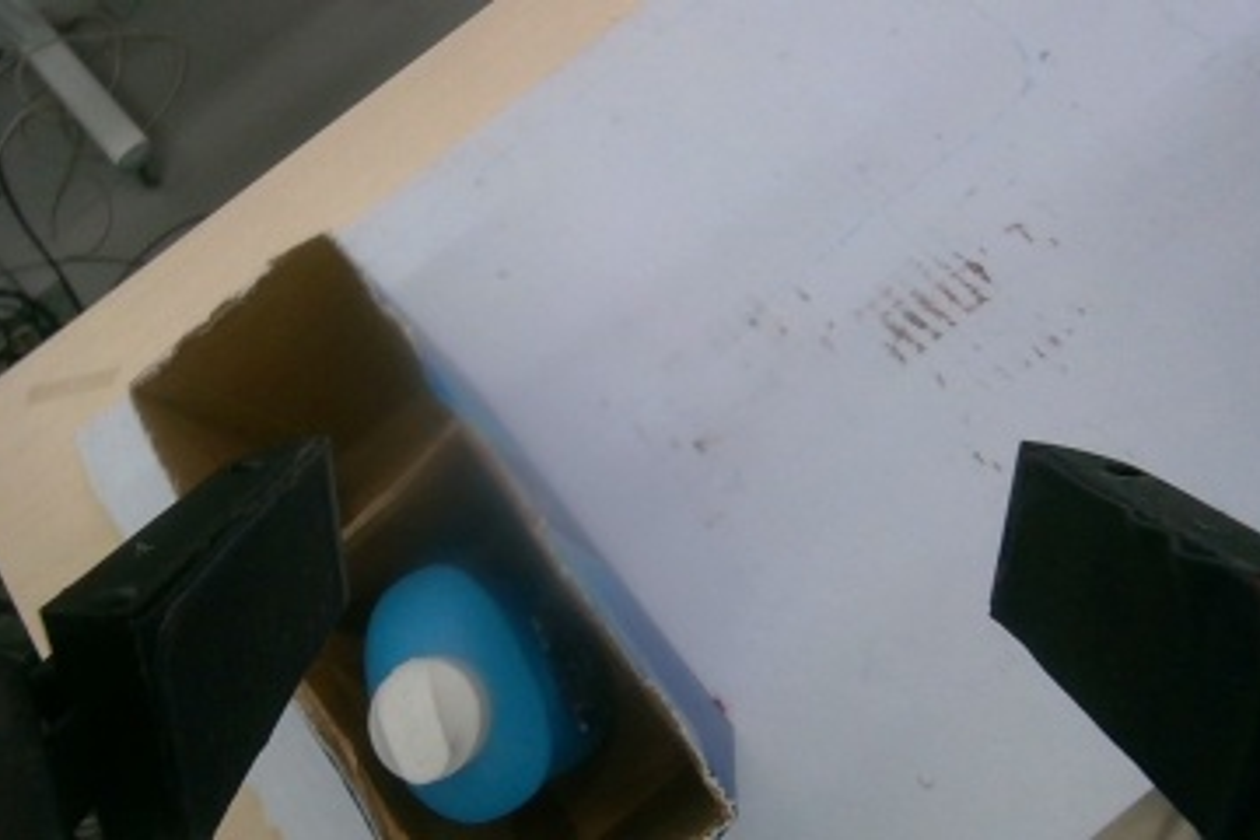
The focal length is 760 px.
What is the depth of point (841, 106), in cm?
44.2
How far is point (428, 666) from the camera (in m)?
0.211
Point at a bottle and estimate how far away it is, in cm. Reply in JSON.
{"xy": [463, 684], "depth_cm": 21.0}
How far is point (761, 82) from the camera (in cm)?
45.2
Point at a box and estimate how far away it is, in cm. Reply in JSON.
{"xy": [306, 351], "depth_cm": 33.2}
